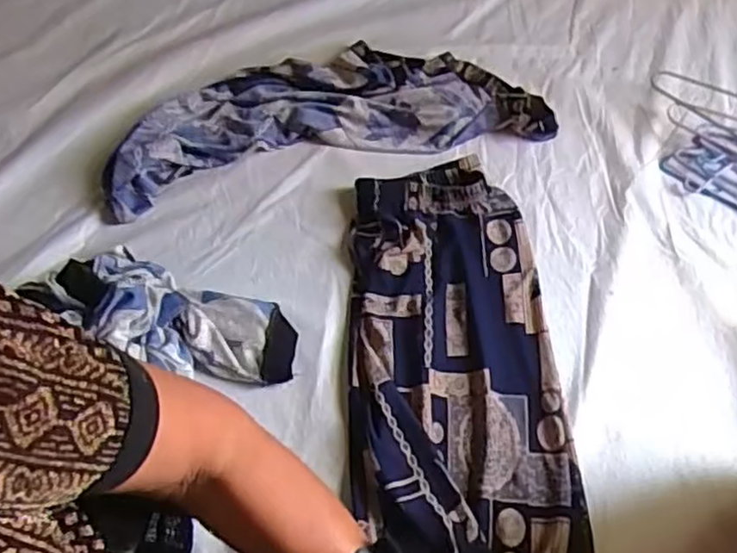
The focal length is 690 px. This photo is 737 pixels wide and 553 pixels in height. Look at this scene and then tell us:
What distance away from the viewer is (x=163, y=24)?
930 millimetres

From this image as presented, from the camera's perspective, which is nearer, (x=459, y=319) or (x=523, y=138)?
(x=459, y=319)

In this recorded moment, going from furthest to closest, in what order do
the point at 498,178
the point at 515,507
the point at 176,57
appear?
1. the point at 176,57
2. the point at 498,178
3. the point at 515,507

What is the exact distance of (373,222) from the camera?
0.764 m

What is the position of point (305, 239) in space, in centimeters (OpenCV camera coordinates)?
(-7.1, -4.2, 78.4)

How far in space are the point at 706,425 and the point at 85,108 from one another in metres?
0.792

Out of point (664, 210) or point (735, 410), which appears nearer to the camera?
point (735, 410)

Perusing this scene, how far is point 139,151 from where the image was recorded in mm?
805

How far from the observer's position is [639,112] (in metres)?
0.851

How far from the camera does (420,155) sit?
838 millimetres

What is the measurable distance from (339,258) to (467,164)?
187 mm

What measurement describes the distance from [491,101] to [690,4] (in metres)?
0.361

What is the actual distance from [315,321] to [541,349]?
23.7 cm

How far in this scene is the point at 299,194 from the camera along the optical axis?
818 mm

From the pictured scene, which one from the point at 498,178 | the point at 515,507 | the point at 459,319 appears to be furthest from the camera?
the point at 498,178

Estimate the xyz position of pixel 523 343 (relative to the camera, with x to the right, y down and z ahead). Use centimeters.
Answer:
(16.2, 6.9, 70.7)

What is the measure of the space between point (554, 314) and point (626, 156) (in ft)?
0.787

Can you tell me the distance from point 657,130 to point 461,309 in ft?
1.173

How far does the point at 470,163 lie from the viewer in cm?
80.1

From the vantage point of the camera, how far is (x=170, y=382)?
0.401 metres

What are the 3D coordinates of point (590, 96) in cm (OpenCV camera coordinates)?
(28.6, -23.2, 87.3)

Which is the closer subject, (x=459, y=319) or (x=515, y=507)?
(x=515, y=507)

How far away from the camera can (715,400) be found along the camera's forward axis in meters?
0.677
